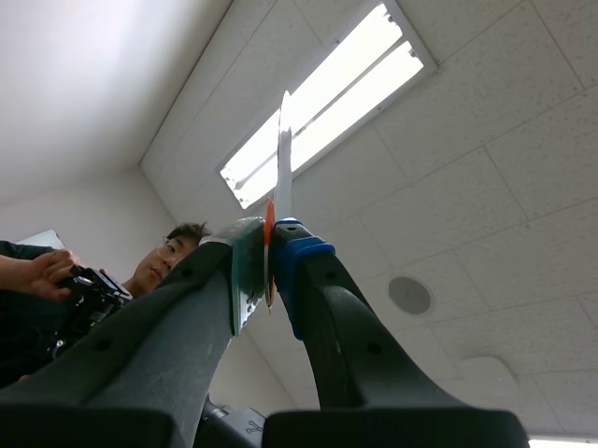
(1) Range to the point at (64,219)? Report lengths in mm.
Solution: 2009 millimeters
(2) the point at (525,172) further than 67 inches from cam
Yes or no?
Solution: no
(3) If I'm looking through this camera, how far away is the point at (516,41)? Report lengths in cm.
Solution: 100.2 centimeters
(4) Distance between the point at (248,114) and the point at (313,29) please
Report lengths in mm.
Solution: 484 millimeters
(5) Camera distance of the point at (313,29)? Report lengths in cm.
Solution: 129.8 centimeters
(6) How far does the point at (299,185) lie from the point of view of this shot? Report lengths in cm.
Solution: 166.4 centimeters
